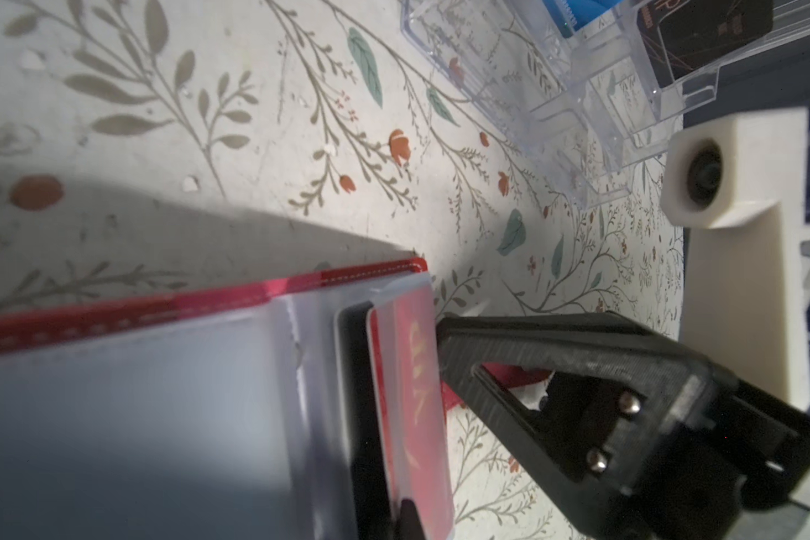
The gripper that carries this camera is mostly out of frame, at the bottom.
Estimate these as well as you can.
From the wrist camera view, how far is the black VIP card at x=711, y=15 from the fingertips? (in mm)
Something like 273 millimeters.
